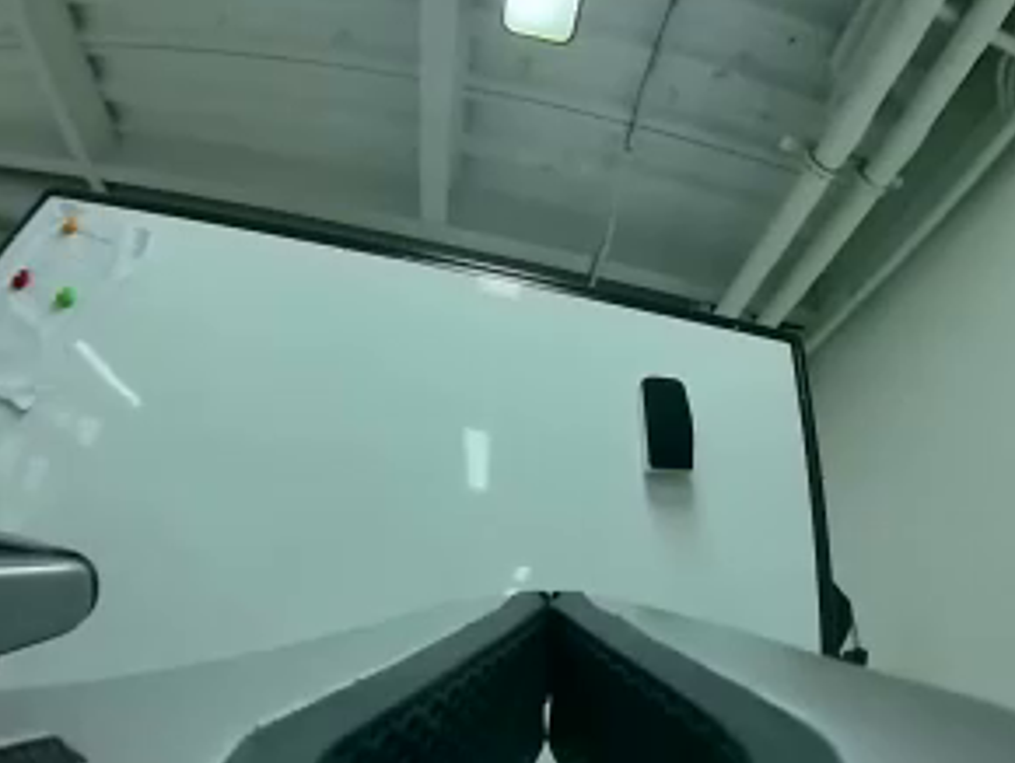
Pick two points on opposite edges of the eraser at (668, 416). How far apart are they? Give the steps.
Real size ≈ 11.4 cm
Edges: (668, 376), (668, 474)
Size in pixels = 474 - 376 = 98 px
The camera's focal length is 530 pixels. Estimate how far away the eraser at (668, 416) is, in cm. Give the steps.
Distance from the camera = focal length * real size / size in pixels = 530 * 11.4 / 98 = 61.7 cm
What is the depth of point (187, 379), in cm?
53.9
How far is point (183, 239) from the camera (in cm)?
64.8
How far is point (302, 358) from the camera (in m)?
0.585
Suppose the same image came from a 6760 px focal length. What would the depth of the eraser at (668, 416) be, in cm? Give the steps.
Distance from the camera = focal length * real size / size in pixels = 6760 * 11.4 / 98 = 786.4 cm
